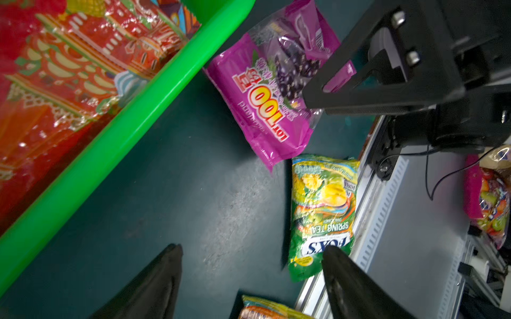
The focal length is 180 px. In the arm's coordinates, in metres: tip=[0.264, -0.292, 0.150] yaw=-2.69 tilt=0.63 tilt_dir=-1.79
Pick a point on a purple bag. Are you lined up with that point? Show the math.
Purple bag: at (259, 73)
Spot straight below the gripper: (207, 200)
Gap right in the picture ≈ 0.042 m
Gap up in the picture ≈ 0.130 m
Picture right, in the arm's axes = (cos(yaw), sin(yaw)) = (cos(-2.69), sin(-2.69)) = (-0.900, -0.436)
Picture up, in the arm's axes = (-sin(yaw), cos(yaw)) = (0.436, -0.900)
Move = gap right × picture right + gap up × picture up = 0.042 × (-0.900, -0.436) + 0.130 × (0.436, -0.900) = (0.019, -0.135) m
New position = tip + move = (0.264, -0.292) + (0.019, -0.135) = (0.283, -0.427) m
Distance to move = √(0.019² + (-0.135)²) = 0.136 m
Lined up (within 0.02 m)? 0.136 ≥ 0.02, so no
